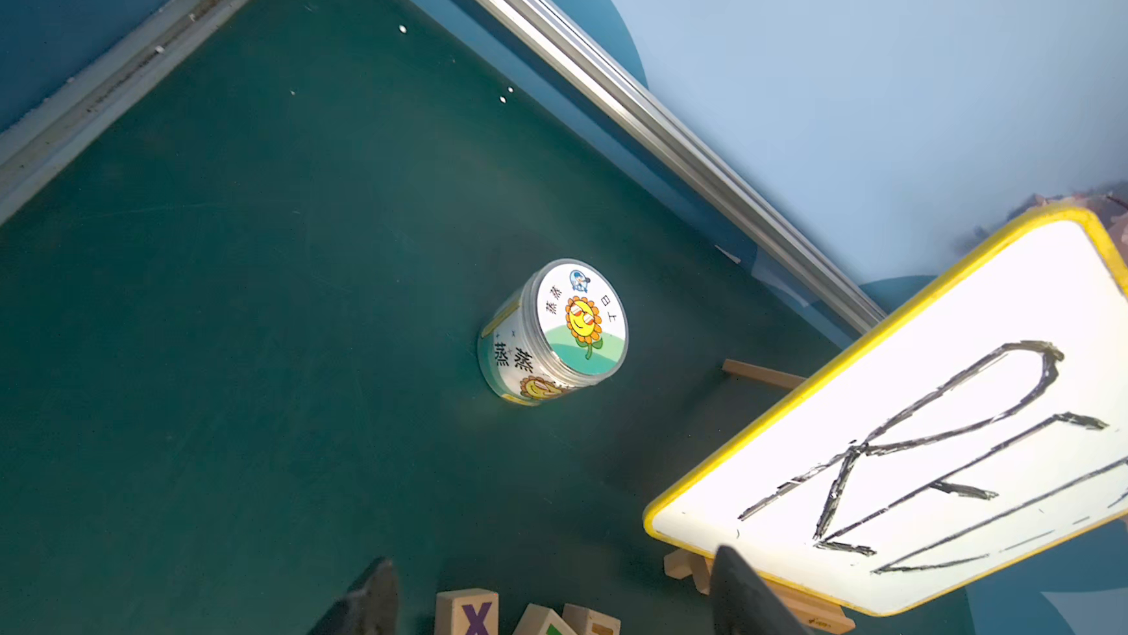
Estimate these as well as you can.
Operator: check: width of the round labelled jar < 4 centimeters? Return a boolean.
Robot: false
Operator: Is the wooden stand @ (816, 613) nearer the camera than the whiteboard, or is it the reverse?
Robot: Should be the whiteboard.
Operator: Measure the whiteboard @ (990, 427) to the round labelled jar @ (553, 343), straight line. Use cm.
Robot: Around 27.3 centimeters, point to point.
Operator: Please tell me how long the round labelled jar is. Use cm.
Robot: close to 11.2 centimeters
